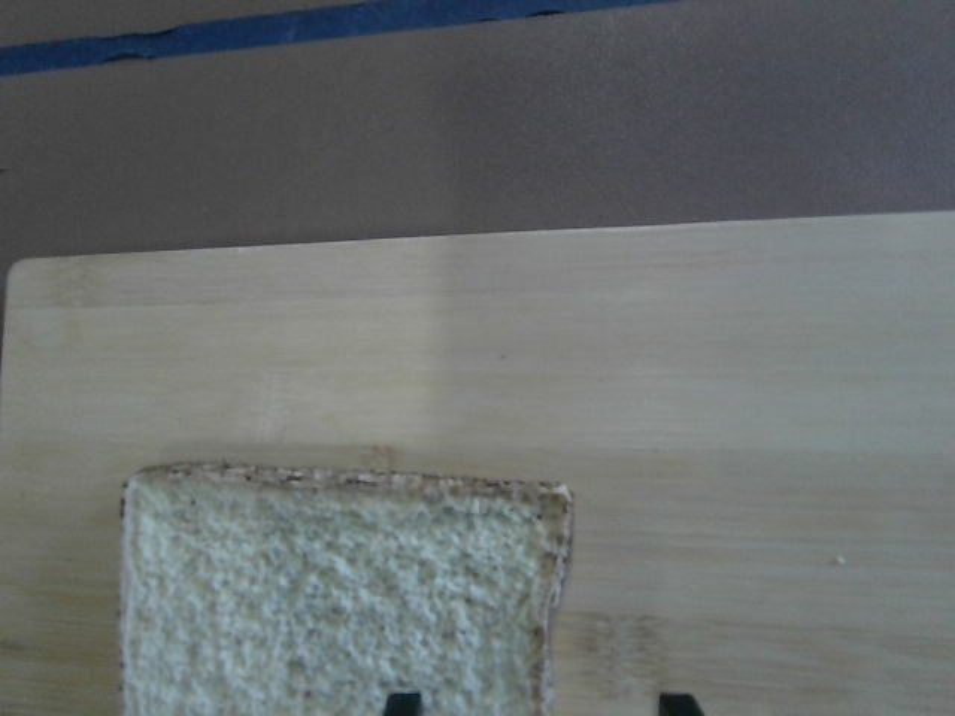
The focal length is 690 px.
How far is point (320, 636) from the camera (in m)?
0.171
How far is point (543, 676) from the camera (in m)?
0.161
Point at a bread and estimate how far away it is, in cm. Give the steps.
Location: (314, 592)
Edge pixels: (123, 589), (560, 589)
Size in the image = 560 − 123 = 437 px
True size ≈ 11.3 cm
Depth = focal length × true size ÷ size in the image = 690 × 11.3 ÷ 437 = 17.8 cm
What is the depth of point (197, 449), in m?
0.187
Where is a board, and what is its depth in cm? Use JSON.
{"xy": [734, 388], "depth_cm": 16.4}
